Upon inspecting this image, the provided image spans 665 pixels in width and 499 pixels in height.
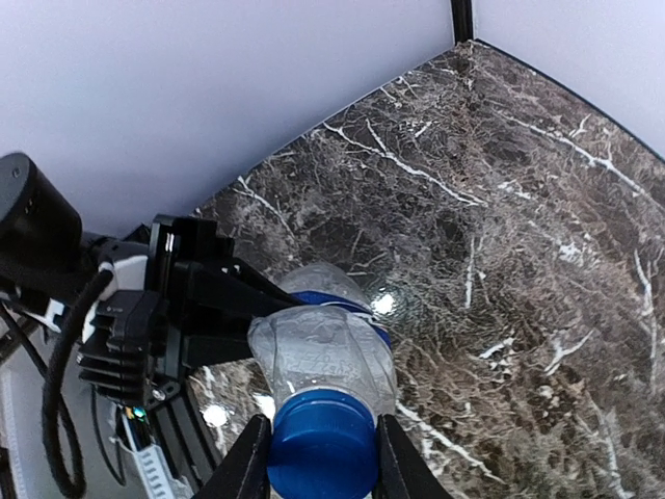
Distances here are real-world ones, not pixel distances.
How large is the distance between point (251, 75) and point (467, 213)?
1.184ft

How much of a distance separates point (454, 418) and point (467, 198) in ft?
0.840

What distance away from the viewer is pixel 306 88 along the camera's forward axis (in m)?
0.543

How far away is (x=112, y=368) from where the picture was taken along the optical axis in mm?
101

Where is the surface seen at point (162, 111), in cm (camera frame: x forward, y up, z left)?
(44.8, 19.7, 22.8)

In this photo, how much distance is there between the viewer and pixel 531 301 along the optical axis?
0.331 meters

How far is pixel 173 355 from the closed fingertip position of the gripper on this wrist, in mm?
115

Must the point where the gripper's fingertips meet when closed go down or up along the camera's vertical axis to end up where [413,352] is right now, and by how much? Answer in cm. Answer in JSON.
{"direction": "down", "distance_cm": 5.3}

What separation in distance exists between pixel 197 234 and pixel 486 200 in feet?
1.137

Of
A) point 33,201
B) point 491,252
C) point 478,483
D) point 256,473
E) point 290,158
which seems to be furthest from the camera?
point 290,158

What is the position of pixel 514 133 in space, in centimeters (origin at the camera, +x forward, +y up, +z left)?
(43.4, 16.4, -27.0)

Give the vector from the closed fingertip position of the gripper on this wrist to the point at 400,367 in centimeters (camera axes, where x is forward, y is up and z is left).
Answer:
(25.0, -6.7, -7.9)

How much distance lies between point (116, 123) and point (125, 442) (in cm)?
44.0

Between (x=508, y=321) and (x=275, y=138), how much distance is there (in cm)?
45.5

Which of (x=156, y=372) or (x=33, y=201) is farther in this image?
(x=156, y=372)

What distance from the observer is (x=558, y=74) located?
46.6 cm

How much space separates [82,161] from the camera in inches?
16.76

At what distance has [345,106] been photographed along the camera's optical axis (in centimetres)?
60.7

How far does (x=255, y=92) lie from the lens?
1.648 feet

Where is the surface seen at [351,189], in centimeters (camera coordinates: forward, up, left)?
(46.8, 8.0, -3.9)

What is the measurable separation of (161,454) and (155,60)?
0.508 metres

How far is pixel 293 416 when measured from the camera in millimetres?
91

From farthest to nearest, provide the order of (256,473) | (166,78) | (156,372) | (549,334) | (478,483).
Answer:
(166,78), (549,334), (478,483), (156,372), (256,473)

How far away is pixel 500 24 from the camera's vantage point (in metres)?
0.507

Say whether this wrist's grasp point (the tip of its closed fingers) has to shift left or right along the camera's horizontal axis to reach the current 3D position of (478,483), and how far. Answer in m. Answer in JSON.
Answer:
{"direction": "right", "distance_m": 0.147}

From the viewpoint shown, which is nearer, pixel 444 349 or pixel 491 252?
pixel 444 349

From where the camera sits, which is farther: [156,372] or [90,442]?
[90,442]
